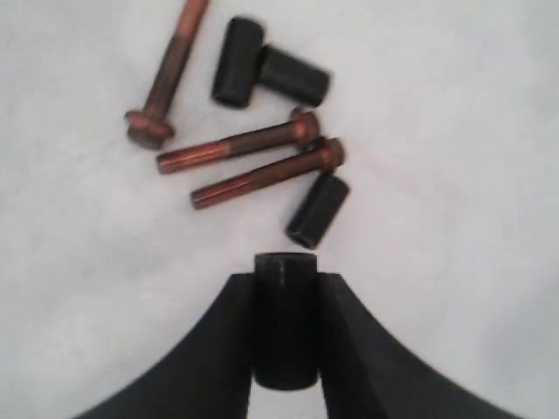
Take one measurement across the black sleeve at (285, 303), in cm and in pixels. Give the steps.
Physical size ≈ 3.1 cm
Opposite edges: (284, 390), (287, 252)
Size in the image = √((287 − 284)² + (390 − 252)²) = 138 px
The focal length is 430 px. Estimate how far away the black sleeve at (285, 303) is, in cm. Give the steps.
Distance = focal length × physical size / size in the image = 430 × 3.1 / 138 = 9.7 cm
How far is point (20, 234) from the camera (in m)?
0.154
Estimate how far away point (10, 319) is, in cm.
15.4
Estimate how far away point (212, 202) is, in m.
0.172
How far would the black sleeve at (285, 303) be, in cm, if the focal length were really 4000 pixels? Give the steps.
Distance = focal length × physical size / size in the image = 4000 × 3.1 / 138 = 89.9 cm
